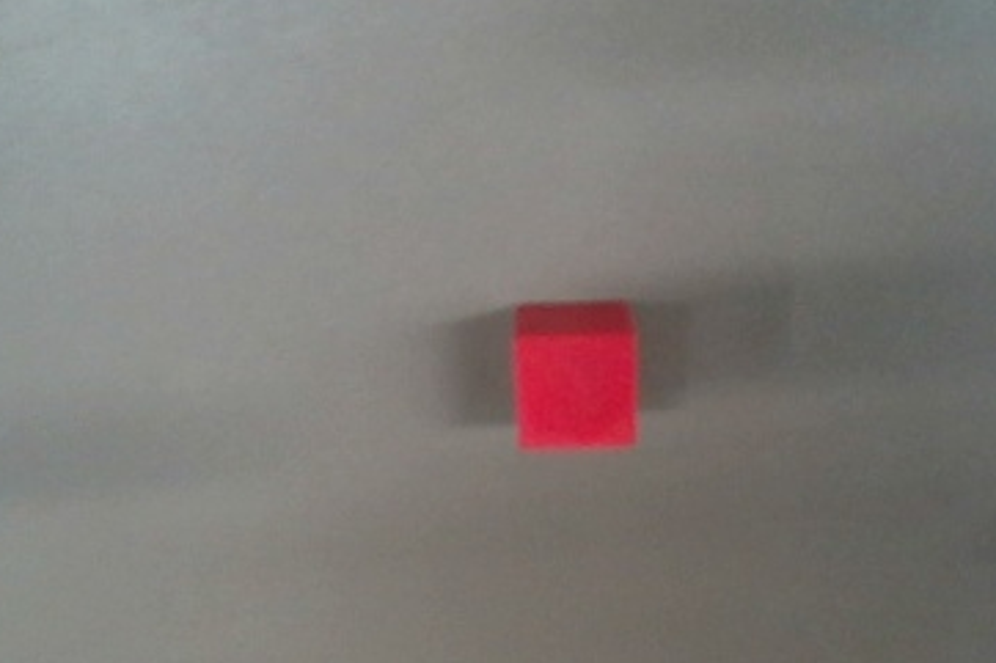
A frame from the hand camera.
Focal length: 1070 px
Question: Not the length, the width: how wide is the red cube? Roughly is fine.
Answer: roughly 0.03 m

Question: Depth to the red cube, please. Roughly is fine.
Answer: roughly 0.30 m

